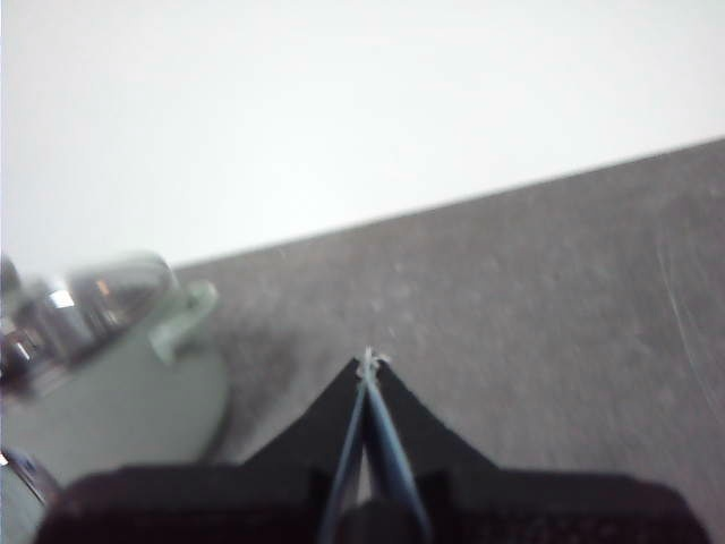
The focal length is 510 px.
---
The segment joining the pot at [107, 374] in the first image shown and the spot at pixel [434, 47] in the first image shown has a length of 21.7 inches.
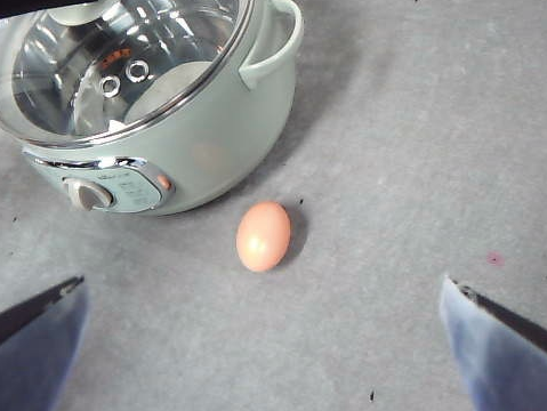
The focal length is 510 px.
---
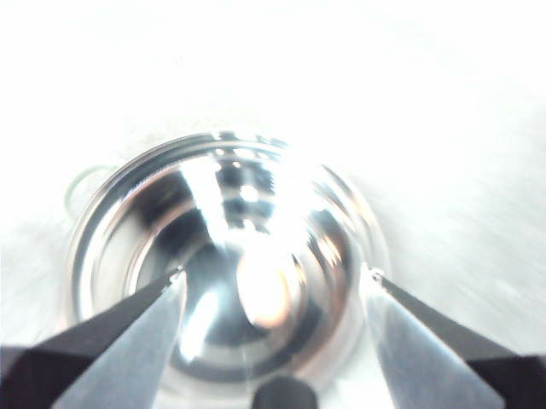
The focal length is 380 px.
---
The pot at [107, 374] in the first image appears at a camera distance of 12.9 inches.
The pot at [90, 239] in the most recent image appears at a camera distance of 11.2 inches.
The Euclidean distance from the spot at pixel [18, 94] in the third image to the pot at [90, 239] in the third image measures 12.4 inches.
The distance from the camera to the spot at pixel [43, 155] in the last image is 17.7 inches.
